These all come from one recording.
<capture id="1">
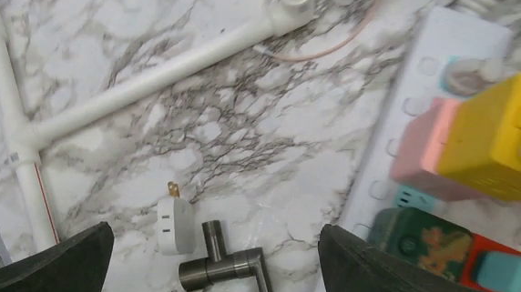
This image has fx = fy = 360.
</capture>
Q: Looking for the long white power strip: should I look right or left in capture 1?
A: right
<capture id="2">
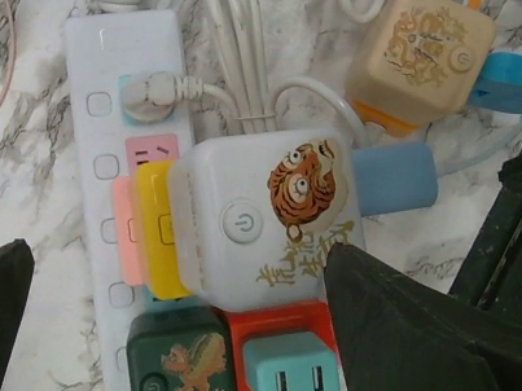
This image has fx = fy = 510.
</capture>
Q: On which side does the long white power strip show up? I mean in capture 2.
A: left
